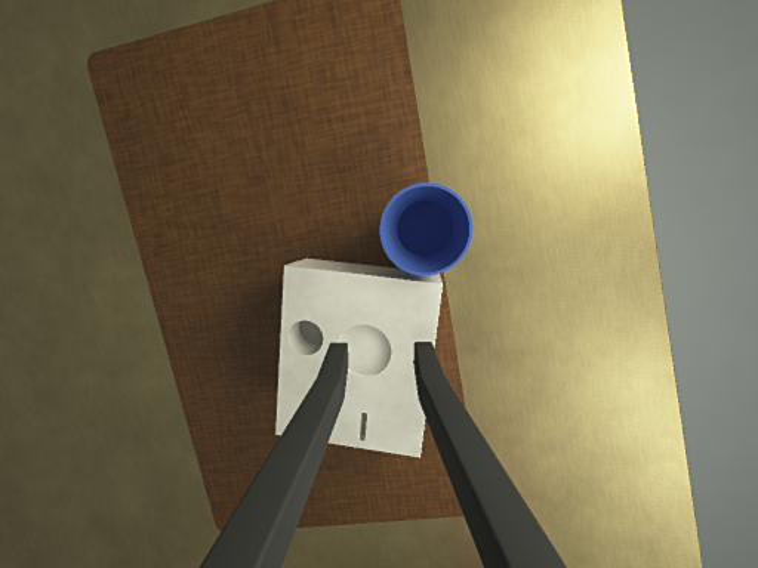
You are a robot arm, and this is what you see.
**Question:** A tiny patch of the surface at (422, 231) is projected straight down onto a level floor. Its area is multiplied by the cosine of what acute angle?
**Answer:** 0°

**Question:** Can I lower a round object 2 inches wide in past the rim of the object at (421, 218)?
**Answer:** yes

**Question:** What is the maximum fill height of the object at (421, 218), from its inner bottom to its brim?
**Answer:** 3 inches

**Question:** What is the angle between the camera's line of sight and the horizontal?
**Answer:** 78°

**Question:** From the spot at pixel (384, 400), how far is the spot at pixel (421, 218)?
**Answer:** 7 inches

